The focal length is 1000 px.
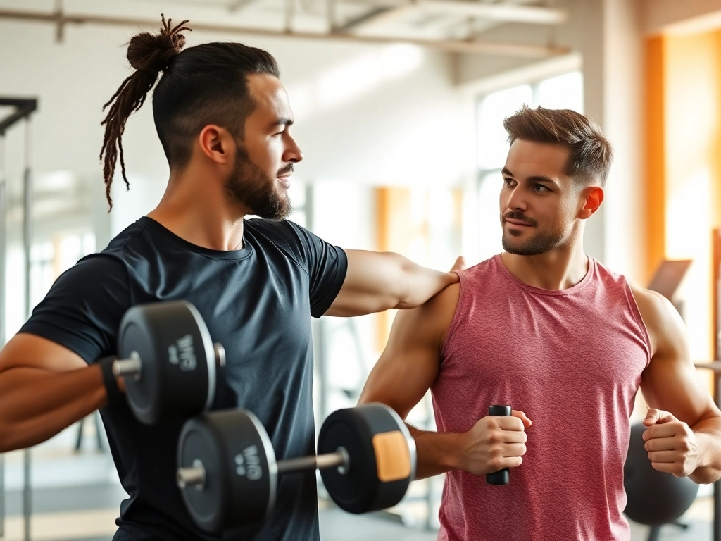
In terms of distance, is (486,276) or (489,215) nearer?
(486,276)

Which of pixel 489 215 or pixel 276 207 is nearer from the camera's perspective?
pixel 276 207

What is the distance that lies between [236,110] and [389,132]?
252 inches

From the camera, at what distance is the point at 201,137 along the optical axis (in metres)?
1.70

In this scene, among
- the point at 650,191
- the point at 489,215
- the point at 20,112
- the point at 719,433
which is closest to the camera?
the point at 719,433

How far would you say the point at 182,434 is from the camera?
1.45 metres

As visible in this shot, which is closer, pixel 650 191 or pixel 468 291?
pixel 468 291

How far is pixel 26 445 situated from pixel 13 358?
0.12 metres

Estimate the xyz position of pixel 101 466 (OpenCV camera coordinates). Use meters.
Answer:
(-1.80, 1.36, 7.01)

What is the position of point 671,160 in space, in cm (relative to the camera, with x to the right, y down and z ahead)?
(207, -73, 661)

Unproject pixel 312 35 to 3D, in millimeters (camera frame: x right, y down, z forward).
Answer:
(-285, -1392, 5936)

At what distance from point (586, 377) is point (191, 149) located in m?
0.90

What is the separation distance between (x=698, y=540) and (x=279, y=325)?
13.8 ft

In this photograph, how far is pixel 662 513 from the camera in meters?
3.75

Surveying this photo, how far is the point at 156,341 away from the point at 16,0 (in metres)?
6.26

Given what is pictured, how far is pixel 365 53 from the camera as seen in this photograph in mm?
7982

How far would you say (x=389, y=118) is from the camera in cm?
804

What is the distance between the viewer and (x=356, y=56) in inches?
312

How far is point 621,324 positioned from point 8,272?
5501 mm

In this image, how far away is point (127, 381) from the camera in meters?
1.38

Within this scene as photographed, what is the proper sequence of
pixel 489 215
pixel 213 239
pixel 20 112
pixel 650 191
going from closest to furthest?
1. pixel 213 239
2. pixel 20 112
3. pixel 650 191
4. pixel 489 215

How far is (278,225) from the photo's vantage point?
1.92 meters

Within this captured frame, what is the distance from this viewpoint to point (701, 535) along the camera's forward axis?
534 centimetres
